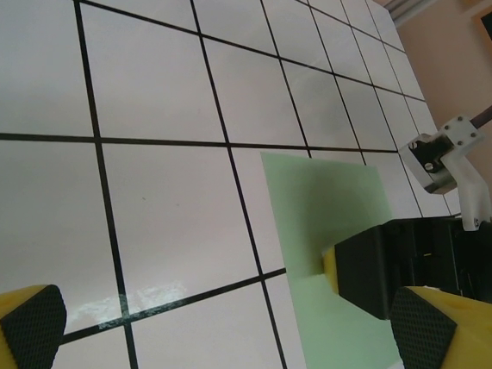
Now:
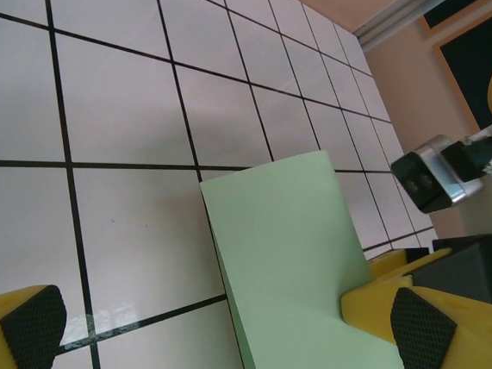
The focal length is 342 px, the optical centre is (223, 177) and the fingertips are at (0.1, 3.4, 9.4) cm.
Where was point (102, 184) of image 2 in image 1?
[132, 161]
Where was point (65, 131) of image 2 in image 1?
[92, 104]
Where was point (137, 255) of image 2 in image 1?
[169, 235]
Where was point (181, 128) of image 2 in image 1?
[211, 104]
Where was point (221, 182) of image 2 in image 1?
[252, 160]
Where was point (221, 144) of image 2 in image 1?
[251, 121]
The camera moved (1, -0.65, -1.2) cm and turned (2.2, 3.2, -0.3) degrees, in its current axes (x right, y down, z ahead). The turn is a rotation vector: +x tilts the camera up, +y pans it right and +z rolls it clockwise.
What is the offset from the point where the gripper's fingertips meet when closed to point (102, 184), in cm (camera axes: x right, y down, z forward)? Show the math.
Match in image 1: (132, 161)
Lens distortion: small
Without the rotation = (132, 161) rotated by (-2.2, -3.2, 0.3) degrees = (111, 173)
Parallax in y = 173 - 184 = -11 px
Pixels from centre = 173 - 177 = -4 px
Depth = (focal length · move down - pixels from centre · move ahead) / parallax = (342 · (-0.65) - (-4) · (-1.2)) / (-11) = (-222.3 - 4.8) / (-11) = -227.1 / (-11) = 20.6 cm
Right of the camera = (x - centre x) · depth / focal length = (102 - 223) · 20.6 / 342 = -7.3 cm
Down from the camera = (y - centre y) · depth / focal length = (184 - 177) · 20.6 / 342 = 0.4 cm
From the fingertips = (right, down, depth) - fingertips = (-7.3, 0.4, 20.6) - (0.1, 3.4, 9.4) = (-7.4, -3.0, 11.2) cm
Is that point where the fingertips would close? no
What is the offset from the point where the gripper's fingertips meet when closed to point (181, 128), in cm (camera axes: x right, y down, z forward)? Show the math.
Match in image 1: (211, 104)
Lens distortion: small
Without the rotation = (211, 104) rotated by (-2.2, -3.2, 0.3) degrees = (192, 117)
Parallax in x = 192 - 181 = 11 px
Pixels from centre = 192 - 223 = -31 px
Depth = (focal length · move right - pixels from centre · move ahead) / parallax = (342 · 1 - (-31) · (-1.2)) / 11 = (342 - 37.2) / 11 = 304.8 / 11 = 27.7 cm
Right of the camera = (x - centre x) · depth / focal length = (181 - 223) · 27.7 / 342 = -3.4 cm
Down from the camera = (y - centre y) · depth / focal length = (128 - 177) · 27.7 / 342 = -4.0 cm
From the fingertips = (right, down, depth) - fingertips = (-3.4, -4.0, 27.7) - (0.1, 3.4, 9.4) = (-3.5, -7.4, 18.3) cm
Is that point where the fingertips would close? no
